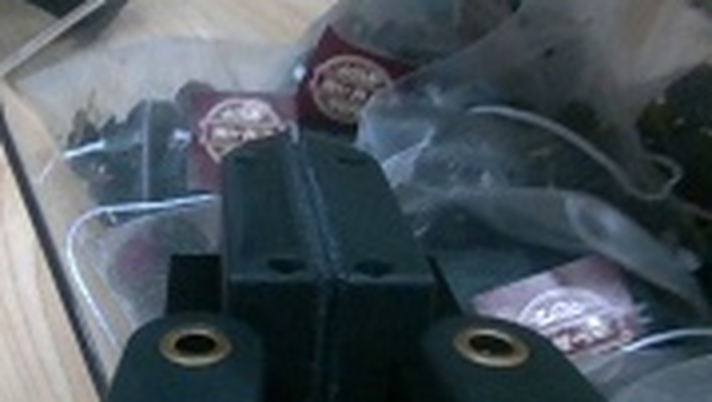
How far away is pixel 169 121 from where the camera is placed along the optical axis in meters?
0.158

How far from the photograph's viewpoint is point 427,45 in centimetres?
16.5

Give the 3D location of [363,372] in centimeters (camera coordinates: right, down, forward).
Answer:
(0.0, 1.6, 8.3)

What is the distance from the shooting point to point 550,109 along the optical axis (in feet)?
0.504

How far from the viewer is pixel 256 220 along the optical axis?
9.2 cm

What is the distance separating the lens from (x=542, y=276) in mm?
108

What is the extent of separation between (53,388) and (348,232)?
132 mm

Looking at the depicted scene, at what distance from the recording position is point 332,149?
12.2 centimetres

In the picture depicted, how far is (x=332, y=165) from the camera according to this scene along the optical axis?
113mm

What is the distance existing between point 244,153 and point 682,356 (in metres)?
0.058

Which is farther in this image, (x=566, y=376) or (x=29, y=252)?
(x=29, y=252)

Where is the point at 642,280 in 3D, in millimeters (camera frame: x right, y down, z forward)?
(33, 9, 111)

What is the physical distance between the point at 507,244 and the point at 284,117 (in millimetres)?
60

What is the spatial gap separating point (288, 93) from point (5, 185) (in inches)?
4.24

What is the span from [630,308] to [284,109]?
0.258 ft

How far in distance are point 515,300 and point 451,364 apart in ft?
0.106

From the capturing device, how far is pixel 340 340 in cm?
8.2

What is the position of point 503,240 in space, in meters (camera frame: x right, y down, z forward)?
(0.018, 0.005, 0.117)

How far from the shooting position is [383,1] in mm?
168

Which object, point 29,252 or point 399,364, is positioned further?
point 29,252
